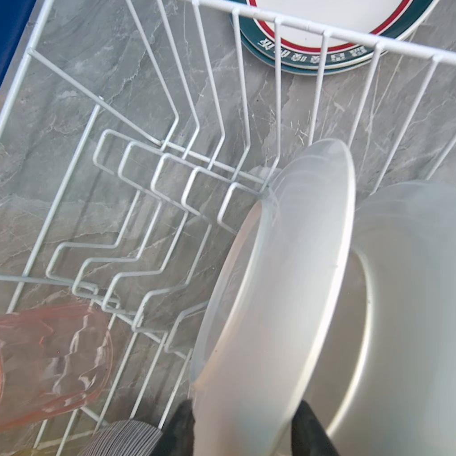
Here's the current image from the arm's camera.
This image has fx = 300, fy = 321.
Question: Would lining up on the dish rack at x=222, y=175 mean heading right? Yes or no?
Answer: No

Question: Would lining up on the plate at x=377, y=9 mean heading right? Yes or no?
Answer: Yes

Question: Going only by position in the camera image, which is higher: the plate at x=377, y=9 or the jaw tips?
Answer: The plate at x=377, y=9

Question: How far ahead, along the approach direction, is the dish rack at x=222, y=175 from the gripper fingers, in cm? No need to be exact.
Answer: 21 cm

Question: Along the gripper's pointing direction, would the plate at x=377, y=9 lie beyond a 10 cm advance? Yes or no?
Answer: Yes

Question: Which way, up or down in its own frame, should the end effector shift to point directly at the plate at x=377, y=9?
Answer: Up

